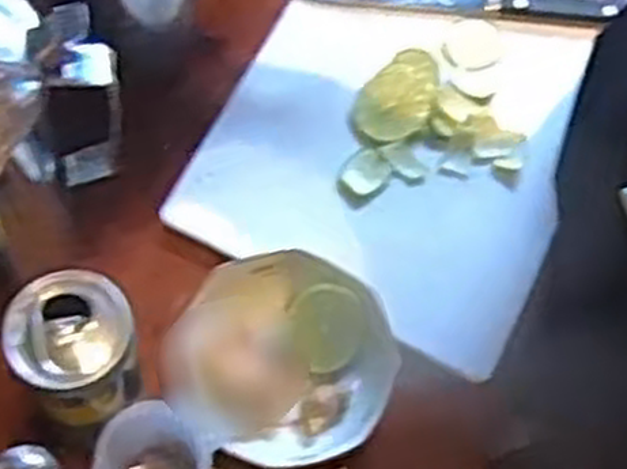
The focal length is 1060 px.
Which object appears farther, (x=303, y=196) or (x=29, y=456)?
(x=303, y=196)

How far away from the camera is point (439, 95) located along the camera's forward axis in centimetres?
67.9

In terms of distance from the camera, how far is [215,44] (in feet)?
2.26

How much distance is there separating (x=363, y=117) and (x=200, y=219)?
0.12 metres

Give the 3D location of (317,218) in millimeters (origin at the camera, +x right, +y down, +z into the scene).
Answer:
(2, -10, 652)

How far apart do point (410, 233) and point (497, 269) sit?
0.06 meters

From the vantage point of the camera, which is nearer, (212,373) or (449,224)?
(212,373)

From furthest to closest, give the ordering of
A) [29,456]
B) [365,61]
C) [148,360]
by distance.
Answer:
[365,61] → [148,360] → [29,456]

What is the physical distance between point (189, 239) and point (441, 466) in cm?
19.6

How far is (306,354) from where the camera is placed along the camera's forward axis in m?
0.60

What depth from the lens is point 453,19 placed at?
711 millimetres

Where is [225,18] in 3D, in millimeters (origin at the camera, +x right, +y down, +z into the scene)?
(-58, -142, 691)

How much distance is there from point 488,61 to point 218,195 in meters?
0.20

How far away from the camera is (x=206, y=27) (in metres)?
0.69

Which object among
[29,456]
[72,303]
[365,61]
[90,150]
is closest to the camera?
[29,456]

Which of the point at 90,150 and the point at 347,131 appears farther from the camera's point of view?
the point at 347,131

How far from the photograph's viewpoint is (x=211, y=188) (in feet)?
2.13

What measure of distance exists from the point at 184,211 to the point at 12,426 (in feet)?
0.52

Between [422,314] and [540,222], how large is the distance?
0.10 meters

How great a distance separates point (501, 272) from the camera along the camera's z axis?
652 millimetres

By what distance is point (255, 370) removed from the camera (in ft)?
1.93

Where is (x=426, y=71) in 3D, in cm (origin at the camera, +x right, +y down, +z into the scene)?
(7.3, -10.5, 68.5)

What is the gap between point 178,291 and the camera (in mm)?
647
